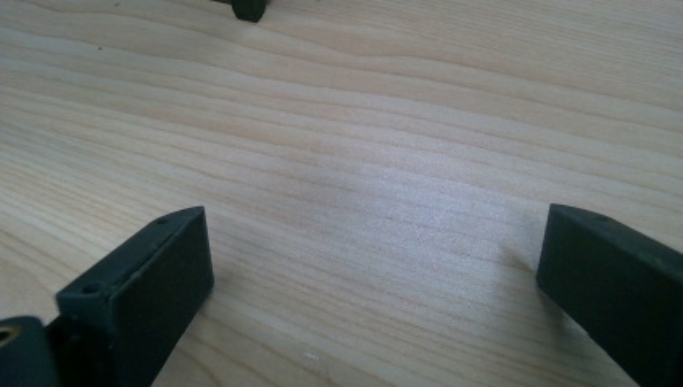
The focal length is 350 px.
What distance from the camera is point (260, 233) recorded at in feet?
0.338

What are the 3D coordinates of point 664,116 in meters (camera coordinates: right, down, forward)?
(0.113, -0.027, 0.122)

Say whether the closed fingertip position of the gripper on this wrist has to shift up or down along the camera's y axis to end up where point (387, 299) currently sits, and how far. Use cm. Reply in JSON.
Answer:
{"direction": "down", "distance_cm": 2.2}

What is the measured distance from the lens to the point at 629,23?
14.5 cm

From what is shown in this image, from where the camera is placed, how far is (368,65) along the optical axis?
0.441 ft

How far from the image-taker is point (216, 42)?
141mm

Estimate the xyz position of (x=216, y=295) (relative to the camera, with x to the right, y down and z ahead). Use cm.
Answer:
(-3.4, 2.8, 9.5)

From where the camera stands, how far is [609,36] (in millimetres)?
141

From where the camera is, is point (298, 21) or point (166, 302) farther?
point (298, 21)

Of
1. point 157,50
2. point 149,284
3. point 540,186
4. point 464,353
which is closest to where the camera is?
point 149,284

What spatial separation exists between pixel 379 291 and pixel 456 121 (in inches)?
2.56

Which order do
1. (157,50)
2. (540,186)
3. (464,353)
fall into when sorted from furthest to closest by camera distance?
(157,50) > (540,186) > (464,353)

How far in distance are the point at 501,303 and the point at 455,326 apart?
0.048 ft

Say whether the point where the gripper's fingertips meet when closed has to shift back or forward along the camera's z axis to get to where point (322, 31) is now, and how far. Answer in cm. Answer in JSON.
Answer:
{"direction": "forward", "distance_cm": 3.1}

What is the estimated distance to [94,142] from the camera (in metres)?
0.119

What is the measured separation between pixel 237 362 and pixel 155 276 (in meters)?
0.038

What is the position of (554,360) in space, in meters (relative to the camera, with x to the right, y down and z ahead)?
(0.053, 0.042, 0.087)

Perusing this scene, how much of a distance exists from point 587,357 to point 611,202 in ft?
0.158

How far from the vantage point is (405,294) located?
0.311 feet

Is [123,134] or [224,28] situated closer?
[123,134]

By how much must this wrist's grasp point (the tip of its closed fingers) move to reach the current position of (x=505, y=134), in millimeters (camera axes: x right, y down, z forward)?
(47, -27, 7)

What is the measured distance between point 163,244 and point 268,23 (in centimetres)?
11.5

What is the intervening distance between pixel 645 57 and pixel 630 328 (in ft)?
0.416

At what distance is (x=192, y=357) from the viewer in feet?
0.288

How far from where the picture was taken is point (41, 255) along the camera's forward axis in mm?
100

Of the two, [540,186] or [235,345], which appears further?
[540,186]

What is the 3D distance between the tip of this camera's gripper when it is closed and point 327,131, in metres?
0.032
